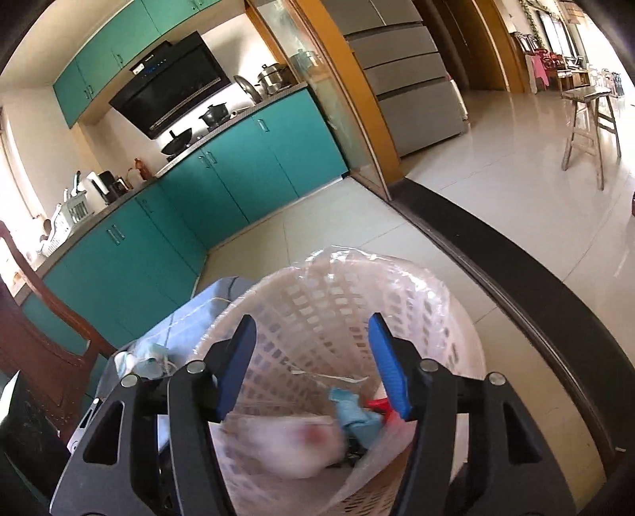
The camera depth at the pale pink lattice trash basket seen at [449, 318] is 0.16 metres.
The camera depth at the teal cabinets seen at [238, 179] is 1.63 metres.
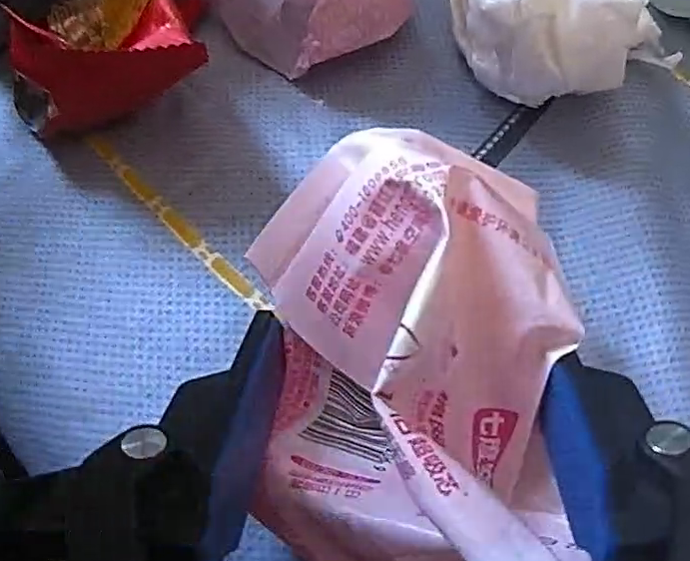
The camera depth at the blue cloth seen at [70, 281] is 0.15 metres.
The camera depth at the pink printed wrapper seen at [419, 371] is 0.10 metres.
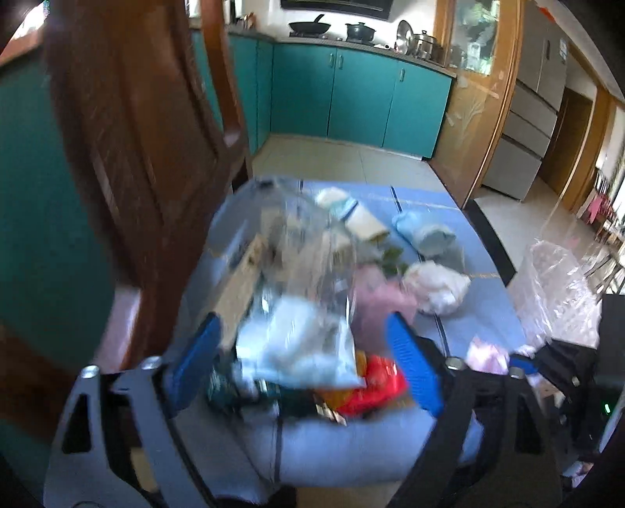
The camera depth at the pale plastic packet seen at [301, 352] is 0.15 metres.
The camera depth at the spot at pixel [424, 217] is 0.29 metres.
